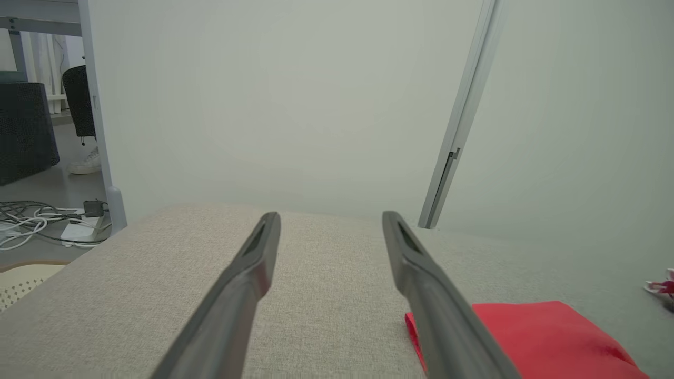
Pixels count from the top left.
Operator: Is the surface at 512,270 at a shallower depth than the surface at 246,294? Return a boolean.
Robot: False
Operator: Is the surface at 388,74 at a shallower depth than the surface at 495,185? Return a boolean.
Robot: True
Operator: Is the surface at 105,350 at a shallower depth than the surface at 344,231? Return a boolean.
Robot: True
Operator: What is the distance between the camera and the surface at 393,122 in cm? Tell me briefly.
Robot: Estimated at 72.6 centimetres.
